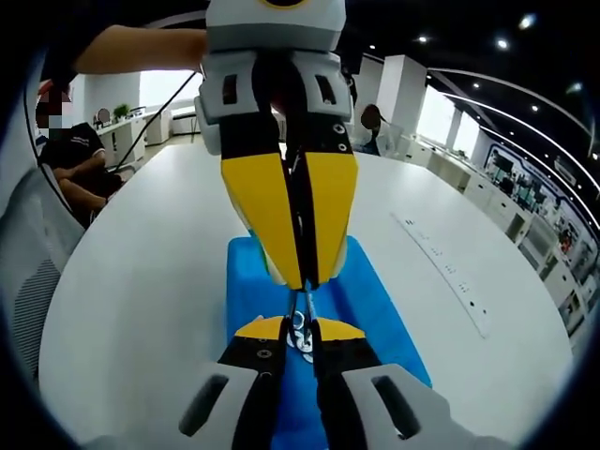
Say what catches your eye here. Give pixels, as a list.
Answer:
- tweezers [298,307]

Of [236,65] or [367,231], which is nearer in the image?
[236,65]

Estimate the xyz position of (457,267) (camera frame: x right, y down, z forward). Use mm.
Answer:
(271, 68, 263)

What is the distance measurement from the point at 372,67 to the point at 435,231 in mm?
4725

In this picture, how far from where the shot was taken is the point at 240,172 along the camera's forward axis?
62 millimetres

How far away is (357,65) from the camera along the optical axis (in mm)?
1194

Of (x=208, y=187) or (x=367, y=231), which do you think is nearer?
(x=367, y=231)

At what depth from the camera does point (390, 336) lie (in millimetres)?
128

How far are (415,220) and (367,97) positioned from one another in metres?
4.456

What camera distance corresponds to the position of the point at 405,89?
278.7 centimetres

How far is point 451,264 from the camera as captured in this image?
267 millimetres

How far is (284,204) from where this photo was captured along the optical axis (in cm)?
6.4

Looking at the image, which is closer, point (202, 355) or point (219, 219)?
point (202, 355)

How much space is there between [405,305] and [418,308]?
0.065ft

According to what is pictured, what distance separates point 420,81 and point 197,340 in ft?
15.677

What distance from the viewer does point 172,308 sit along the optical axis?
0.491 feet

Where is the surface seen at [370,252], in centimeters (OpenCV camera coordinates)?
(9.6, 3.3, 26.4)

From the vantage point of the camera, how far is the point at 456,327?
0.557 ft
